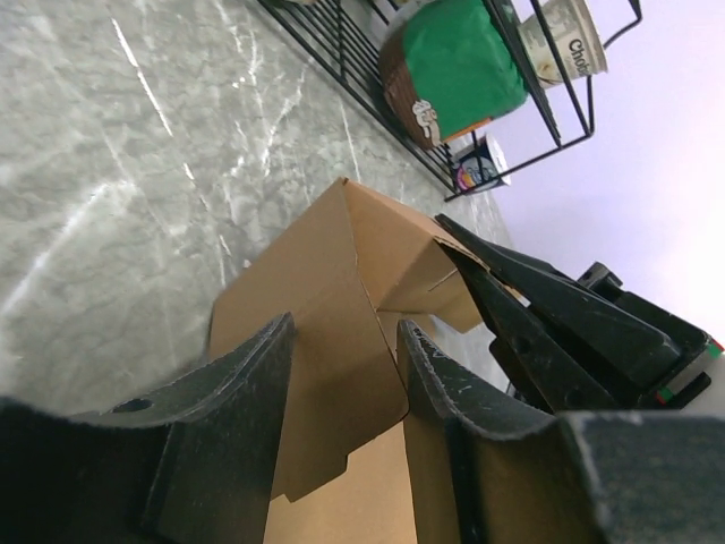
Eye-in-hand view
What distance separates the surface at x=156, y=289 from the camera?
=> 7.6 inches
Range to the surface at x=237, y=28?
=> 11.8 inches
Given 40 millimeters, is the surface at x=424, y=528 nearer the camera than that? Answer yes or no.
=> no
